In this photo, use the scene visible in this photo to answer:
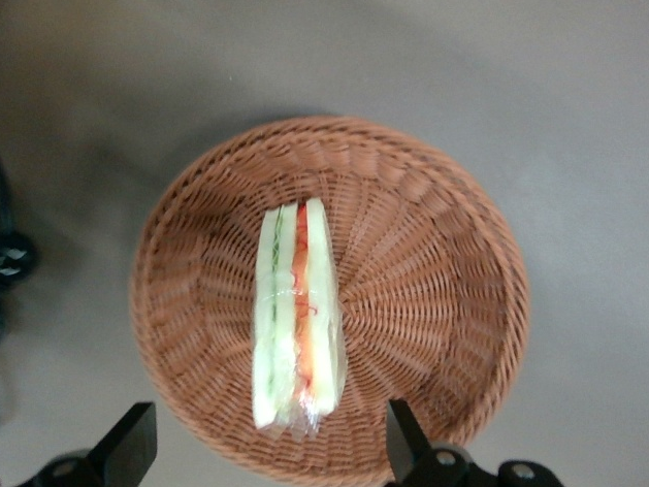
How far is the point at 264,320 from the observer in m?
0.250

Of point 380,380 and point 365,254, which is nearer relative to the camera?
point 365,254

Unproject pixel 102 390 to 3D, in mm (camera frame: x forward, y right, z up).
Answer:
(391, -218, -145)

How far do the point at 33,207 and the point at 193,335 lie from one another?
181 mm

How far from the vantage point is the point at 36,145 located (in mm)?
339

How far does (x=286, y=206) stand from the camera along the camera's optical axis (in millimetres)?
306

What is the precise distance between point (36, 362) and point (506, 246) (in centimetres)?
43.8

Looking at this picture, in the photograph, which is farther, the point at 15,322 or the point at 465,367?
the point at 15,322

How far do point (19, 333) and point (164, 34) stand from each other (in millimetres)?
310

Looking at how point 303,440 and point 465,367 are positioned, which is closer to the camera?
point 465,367

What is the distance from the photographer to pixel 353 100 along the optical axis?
1.005ft

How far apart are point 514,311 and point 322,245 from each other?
5.51 inches

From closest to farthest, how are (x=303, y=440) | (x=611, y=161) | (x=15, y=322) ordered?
(x=611, y=161), (x=303, y=440), (x=15, y=322)

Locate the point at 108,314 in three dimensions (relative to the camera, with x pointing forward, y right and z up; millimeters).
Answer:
(370, -200, -66)

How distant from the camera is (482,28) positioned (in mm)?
287

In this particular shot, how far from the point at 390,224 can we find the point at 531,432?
237 mm

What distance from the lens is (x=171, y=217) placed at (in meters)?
0.285

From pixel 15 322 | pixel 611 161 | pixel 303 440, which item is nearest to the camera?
pixel 611 161

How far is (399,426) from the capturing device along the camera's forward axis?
0.398 feet

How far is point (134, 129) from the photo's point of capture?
0.327 meters

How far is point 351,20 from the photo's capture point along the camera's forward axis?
294 millimetres

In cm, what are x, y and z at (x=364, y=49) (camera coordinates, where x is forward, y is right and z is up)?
(29.7, 3.0, 14.4)

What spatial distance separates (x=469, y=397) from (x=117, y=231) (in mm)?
324
